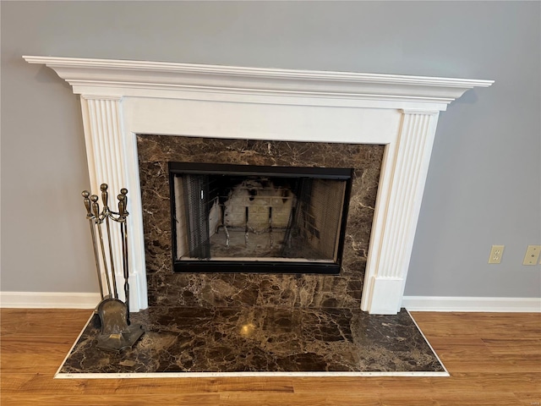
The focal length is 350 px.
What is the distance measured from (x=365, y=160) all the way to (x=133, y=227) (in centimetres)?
124

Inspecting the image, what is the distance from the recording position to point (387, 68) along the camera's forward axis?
167 centimetres

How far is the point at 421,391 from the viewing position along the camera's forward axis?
1.60 m

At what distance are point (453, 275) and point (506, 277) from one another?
342 mm

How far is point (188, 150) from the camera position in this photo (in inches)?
68.6

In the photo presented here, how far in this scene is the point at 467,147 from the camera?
72.4 inches

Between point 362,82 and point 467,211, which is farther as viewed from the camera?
point 467,211

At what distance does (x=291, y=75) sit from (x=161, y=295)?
137 cm

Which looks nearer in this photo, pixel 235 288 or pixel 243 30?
pixel 243 30

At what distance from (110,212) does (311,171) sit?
0.98m

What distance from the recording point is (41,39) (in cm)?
156

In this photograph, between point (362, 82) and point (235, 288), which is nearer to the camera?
point (362, 82)

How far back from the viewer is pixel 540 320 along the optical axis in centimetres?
216

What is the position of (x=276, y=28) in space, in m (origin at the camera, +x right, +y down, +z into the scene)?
(0.03, -0.78, 1.58)

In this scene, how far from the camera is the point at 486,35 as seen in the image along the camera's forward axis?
166 cm

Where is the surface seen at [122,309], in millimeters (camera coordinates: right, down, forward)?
(-734, 525, 1750)

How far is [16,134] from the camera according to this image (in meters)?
1.70

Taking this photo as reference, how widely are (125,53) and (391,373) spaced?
75.6 inches

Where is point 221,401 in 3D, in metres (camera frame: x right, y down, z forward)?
(-0.21, 0.84, 1.50)

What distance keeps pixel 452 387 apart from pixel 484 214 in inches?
36.7

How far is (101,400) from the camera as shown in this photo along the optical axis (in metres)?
1.48
